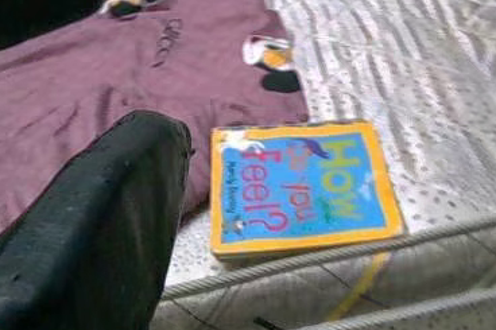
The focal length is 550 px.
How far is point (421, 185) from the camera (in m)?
0.581
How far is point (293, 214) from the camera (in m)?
0.539
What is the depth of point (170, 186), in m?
0.093
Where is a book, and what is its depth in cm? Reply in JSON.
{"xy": [294, 186], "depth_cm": 56.7}
